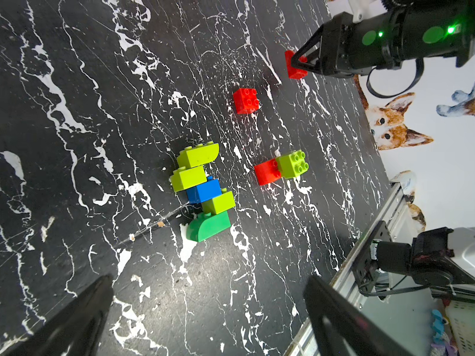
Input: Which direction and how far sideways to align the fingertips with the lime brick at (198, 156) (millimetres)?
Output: left by 14
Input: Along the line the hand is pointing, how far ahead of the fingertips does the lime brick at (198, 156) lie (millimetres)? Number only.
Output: 152
